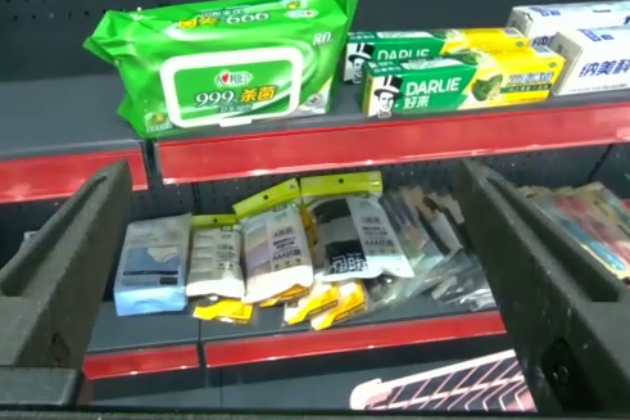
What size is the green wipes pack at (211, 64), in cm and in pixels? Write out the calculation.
Real size ≈ 17.7 cm
Opposite edges: (122, 76), (342, 47)
Size in the image = √((342 - 122)² + (76 - 47)²) = 222 px
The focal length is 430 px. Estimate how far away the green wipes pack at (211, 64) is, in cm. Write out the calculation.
Distance = focal length · real size / size in the image = 430 · 17.7 / 222 = 34.3 cm
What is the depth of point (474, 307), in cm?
73.1
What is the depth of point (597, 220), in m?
0.92
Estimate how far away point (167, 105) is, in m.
0.35
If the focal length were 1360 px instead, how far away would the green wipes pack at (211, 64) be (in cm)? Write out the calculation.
Distance = focal length · real size / size in the image = 1360 · 17.7 / 222 = 108.4 cm
